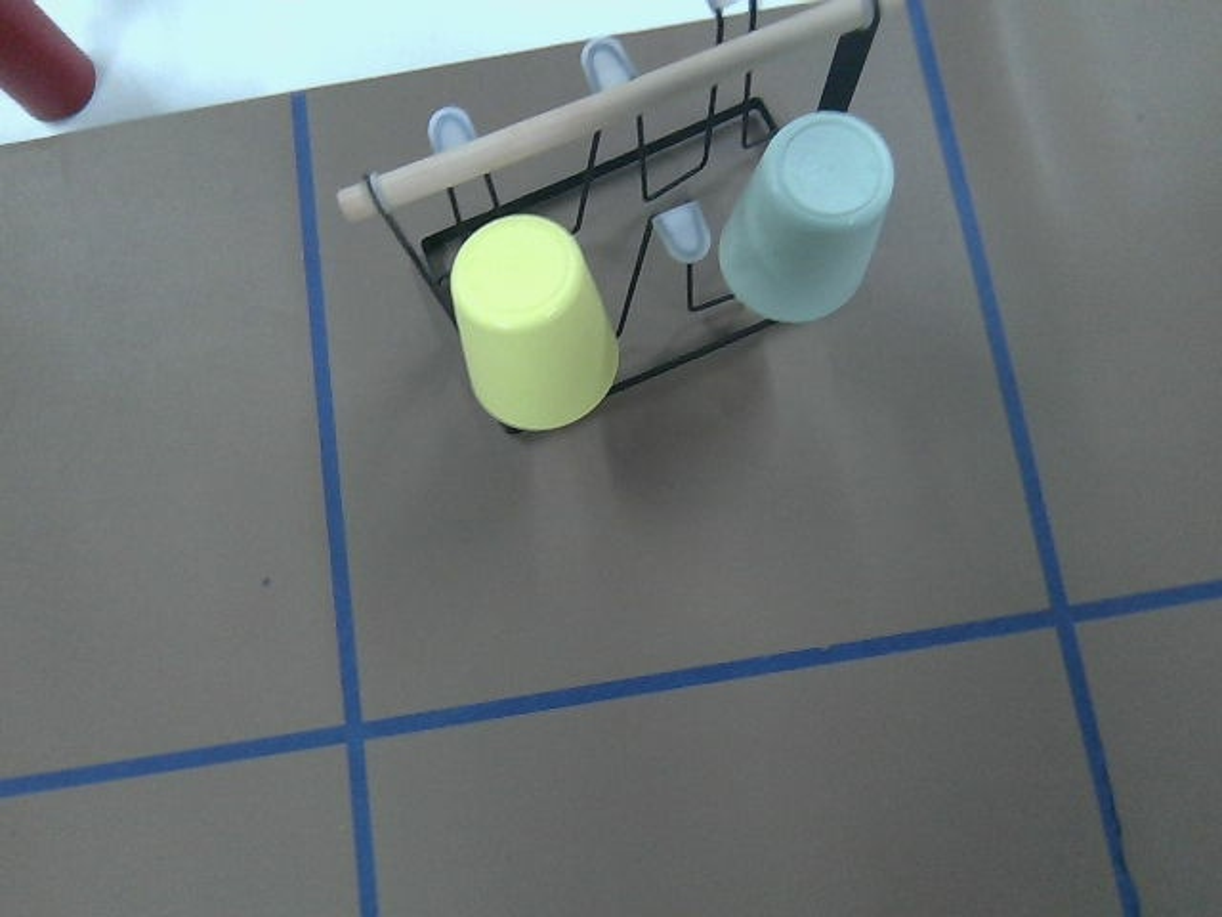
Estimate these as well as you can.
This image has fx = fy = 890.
Q: Would sliding the red bottle near x=48, y=75 leftward in the image start closing the horizontal gap to the yellow cup near x=541, y=352?
A: no
Q: On the horizontal interval spanning the centers of the red bottle near x=48, y=75 and the yellow cup near x=541, y=352, which end, left or right, is the yellow cup near x=541, y=352 at?
A: right
Q: Trimming the picture strip by strip from its top, does the yellow cup near x=541, y=352 survive longer than the red bottle near x=48, y=75?
A: yes
